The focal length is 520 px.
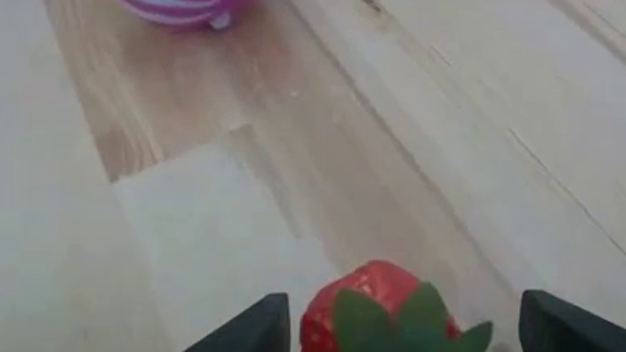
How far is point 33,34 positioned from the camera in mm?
197

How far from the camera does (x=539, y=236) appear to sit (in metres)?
0.132

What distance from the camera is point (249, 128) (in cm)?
16.3

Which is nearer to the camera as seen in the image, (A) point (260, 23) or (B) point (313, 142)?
(B) point (313, 142)

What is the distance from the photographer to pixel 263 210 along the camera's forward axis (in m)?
0.145

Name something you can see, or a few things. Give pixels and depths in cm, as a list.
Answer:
- small red toy strawberry [363,323]: 10.0 cm

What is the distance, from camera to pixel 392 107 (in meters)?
0.161

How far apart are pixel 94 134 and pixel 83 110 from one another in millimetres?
12

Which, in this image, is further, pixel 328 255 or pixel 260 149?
pixel 260 149

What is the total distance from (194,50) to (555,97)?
0.118 metres

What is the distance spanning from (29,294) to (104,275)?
19 mm

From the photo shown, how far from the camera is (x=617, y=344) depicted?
0.239ft

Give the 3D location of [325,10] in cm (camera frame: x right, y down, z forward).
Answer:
(0.5, -5.7, 18.9)

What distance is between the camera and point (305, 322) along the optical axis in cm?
10.8

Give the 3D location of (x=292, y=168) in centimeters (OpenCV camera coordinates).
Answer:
(-0.5, -0.2, 15.2)

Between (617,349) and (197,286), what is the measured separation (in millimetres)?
97

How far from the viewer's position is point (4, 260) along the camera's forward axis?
14.5cm
